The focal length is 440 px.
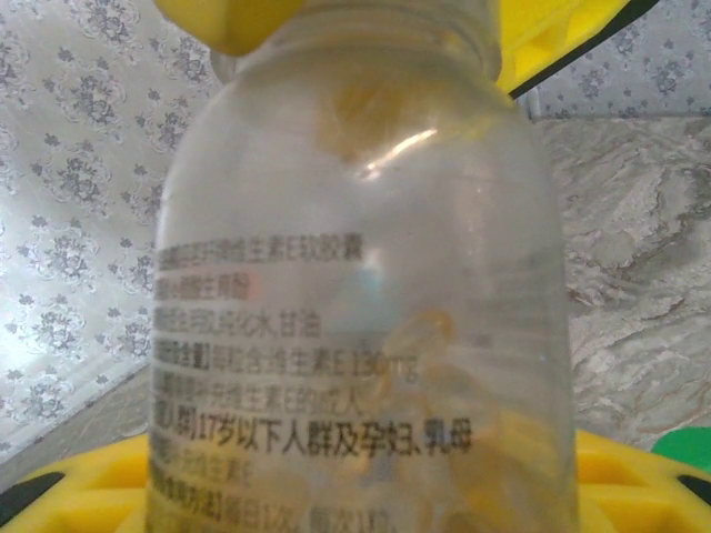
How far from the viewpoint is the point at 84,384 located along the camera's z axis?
52.5 cm

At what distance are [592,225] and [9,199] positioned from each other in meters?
0.613

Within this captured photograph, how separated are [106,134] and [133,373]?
29.1 cm

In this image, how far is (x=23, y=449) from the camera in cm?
49.9

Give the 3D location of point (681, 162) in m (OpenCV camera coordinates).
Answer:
(0.377, -0.123, 0.507)

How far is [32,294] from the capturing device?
47.4 cm

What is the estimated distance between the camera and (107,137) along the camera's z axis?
1.576ft

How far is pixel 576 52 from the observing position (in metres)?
0.089

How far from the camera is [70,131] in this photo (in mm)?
460

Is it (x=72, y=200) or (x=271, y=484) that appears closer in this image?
(x=271, y=484)

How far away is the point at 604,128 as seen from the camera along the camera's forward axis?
0.649 metres

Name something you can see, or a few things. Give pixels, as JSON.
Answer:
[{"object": "clear pill bottle", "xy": [367, 333]}]

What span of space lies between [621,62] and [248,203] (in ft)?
2.658

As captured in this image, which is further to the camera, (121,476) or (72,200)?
(72,200)

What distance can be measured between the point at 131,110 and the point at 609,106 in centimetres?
71.9

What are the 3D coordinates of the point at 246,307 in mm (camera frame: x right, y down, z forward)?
(-14, 5, 52)

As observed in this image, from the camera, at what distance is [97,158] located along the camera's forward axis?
47.9cm

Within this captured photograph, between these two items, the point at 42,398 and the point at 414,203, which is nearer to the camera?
the point at 414,203
